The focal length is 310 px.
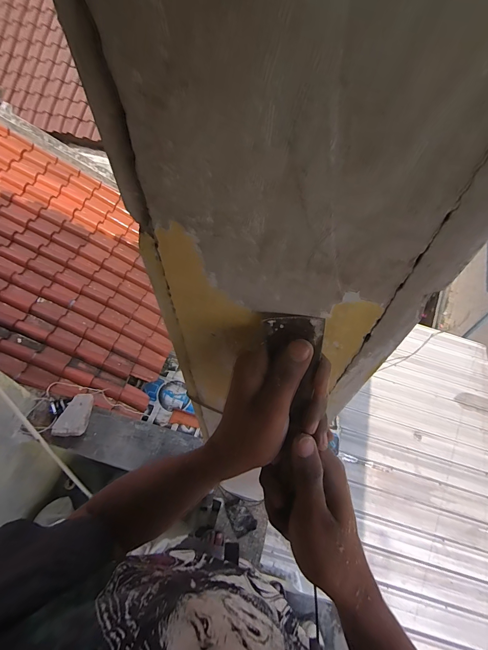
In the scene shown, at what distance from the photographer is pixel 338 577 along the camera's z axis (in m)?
0.221

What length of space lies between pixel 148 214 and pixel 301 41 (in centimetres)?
11.8

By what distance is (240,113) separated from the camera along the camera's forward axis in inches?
5.10

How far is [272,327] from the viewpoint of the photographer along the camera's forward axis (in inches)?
9.11

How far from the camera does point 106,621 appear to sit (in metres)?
0.226

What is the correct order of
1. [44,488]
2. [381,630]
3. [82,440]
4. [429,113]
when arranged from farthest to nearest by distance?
[44,488] → [82,440] → [381,630] → [429,113]

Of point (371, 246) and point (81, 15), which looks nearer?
point (81, 15)

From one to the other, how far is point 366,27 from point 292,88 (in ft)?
0.093

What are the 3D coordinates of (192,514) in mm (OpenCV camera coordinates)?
(-335, 1226, 1995)

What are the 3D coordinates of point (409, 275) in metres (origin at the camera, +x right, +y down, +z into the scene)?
(0.092, -0.027, 0.172)

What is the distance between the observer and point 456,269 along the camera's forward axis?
0.161 meters

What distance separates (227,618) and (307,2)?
439 millimetres

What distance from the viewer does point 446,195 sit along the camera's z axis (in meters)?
0.132

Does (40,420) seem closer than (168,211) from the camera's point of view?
No

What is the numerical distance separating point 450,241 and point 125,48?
0.537 feet

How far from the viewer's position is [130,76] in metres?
0.129

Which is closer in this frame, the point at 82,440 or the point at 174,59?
the point at 174,59

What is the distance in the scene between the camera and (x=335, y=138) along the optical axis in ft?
0.418

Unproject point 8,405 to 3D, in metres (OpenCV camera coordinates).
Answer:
(-1.001, 0.343, 1.317)

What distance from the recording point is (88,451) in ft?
4.906

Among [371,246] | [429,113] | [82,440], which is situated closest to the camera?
[429,113]

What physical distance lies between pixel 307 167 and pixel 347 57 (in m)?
0.040
